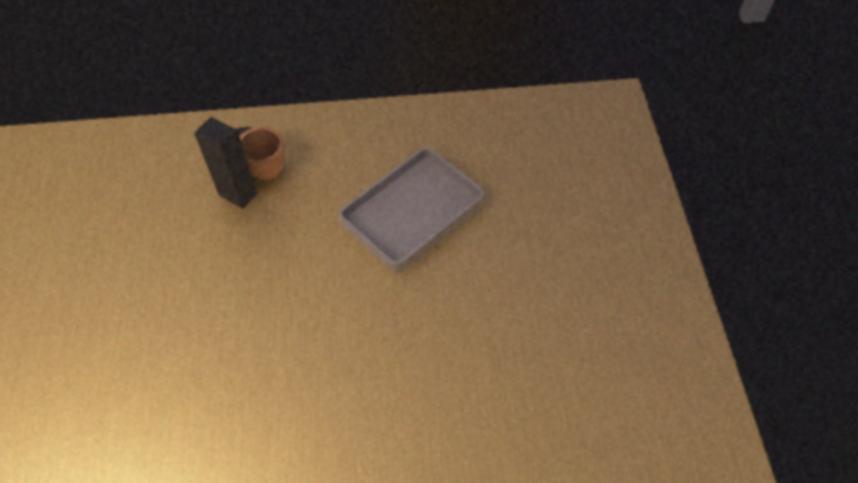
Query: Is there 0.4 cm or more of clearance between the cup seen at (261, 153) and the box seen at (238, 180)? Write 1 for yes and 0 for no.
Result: 1
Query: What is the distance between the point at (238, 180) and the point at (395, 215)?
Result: 19.4 cm
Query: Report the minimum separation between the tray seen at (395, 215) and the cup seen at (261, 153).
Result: 10.3 cm
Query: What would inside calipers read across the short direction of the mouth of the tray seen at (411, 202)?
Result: 10.2 cm
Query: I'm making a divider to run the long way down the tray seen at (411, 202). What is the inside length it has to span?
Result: 14.8 cm
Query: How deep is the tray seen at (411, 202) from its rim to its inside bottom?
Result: 1.7 cm
